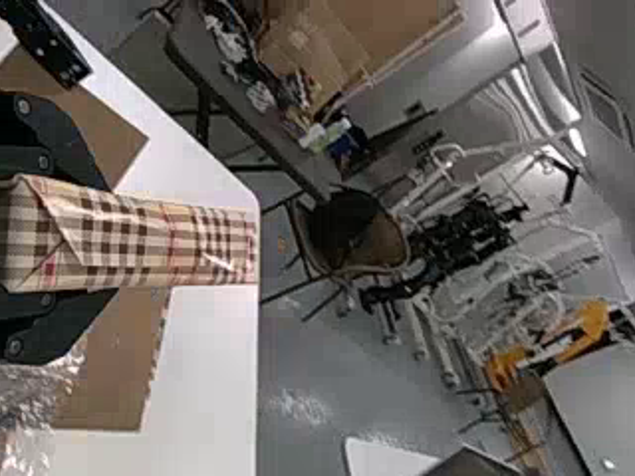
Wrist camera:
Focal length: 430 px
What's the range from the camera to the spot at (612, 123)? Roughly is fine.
I'd say 4.7 m.

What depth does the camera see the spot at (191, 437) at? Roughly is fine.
The camera is 0.5 m from the spot at (191, 437).

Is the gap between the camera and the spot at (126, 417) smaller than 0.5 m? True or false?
True.

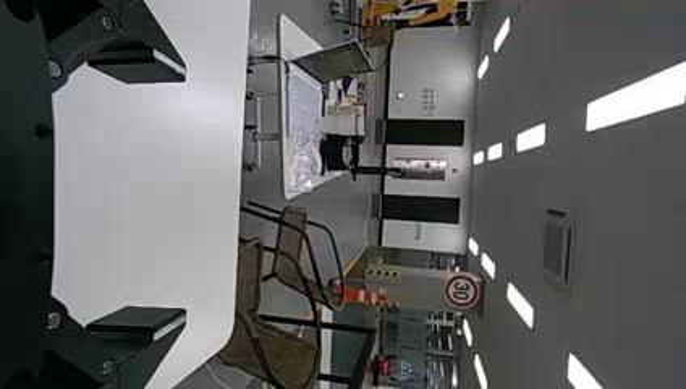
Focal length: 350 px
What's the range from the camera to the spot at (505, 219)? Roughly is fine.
I'd say 6.2 m.

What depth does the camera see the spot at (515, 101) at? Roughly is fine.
The camera is 6.0 m from the spot at (515, 101).

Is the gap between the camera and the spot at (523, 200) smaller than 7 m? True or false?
True.

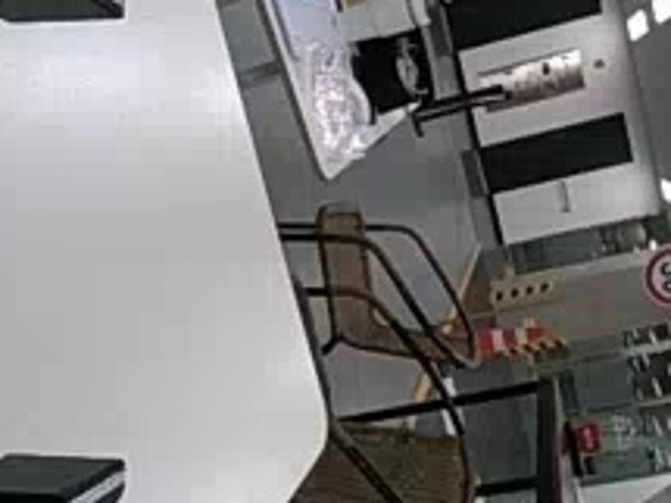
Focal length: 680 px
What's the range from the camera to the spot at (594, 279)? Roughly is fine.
I'd say 7.7 m.

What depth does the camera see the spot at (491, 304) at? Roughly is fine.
The camera is 8.1 m from the spot at (491, 304).

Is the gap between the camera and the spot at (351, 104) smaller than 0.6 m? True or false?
False.

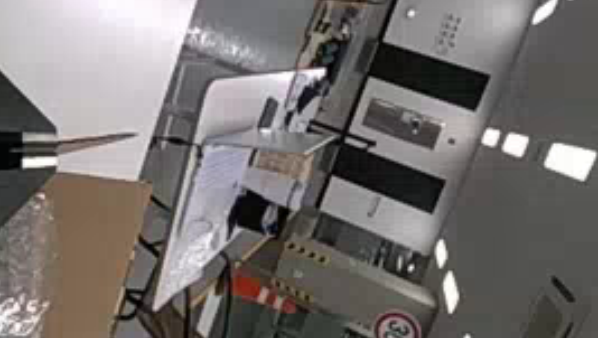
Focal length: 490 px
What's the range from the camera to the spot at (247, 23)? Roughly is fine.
I'd say 3.1 m.

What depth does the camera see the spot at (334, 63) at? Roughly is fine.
The camera is 5.7 m from the spot at (334, 63).

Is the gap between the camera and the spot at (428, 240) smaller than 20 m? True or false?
True.

